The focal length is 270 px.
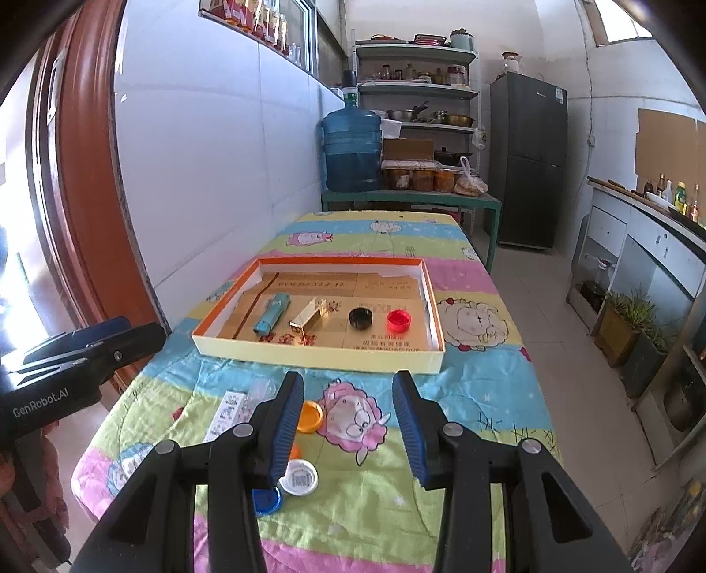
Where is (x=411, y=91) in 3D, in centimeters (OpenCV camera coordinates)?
(51.5, -181.6, 168.1)

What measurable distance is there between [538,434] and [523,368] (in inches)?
3.69

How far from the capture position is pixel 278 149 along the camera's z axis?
67.1cm

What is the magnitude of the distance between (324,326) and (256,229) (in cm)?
39.1

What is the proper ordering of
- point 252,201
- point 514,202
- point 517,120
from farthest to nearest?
point 514,202 > point 517,120 > point 252,201

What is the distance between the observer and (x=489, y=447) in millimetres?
68

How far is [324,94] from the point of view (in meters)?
1.020

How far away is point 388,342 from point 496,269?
5.328 ft

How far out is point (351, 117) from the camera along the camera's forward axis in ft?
3.131

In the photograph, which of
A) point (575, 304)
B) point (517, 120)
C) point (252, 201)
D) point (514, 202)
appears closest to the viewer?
point (252, 201)

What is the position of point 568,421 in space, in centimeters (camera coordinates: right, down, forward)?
(78.4, 40.7, 66.9)

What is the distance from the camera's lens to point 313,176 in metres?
1.005

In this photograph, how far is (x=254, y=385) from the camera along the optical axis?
258mm

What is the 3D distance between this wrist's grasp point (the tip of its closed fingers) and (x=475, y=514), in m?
0.090

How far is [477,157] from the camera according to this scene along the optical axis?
5.811 ft

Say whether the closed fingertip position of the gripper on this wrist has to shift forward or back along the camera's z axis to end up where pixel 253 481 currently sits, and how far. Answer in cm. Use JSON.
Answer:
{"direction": "back", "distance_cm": 6.7}

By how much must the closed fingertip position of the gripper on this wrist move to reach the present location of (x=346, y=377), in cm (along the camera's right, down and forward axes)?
(-0.5, 3.8, 15.5)

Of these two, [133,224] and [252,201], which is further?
[252,201]

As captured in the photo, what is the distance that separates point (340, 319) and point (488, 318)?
0.213 m

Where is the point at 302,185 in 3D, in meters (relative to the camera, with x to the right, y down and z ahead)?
(-0.172, -0.443, 0.897)

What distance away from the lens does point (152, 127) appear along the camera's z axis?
24.7 cm

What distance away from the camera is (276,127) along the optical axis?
0.631 meters

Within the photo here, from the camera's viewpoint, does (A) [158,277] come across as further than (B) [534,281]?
No

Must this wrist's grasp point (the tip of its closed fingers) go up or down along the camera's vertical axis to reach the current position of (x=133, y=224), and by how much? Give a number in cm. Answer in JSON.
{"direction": "up", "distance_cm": 15.0}

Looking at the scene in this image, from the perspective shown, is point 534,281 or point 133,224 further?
point 534,281

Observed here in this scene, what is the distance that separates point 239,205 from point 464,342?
20.38 inches

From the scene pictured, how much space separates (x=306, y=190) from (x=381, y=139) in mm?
494
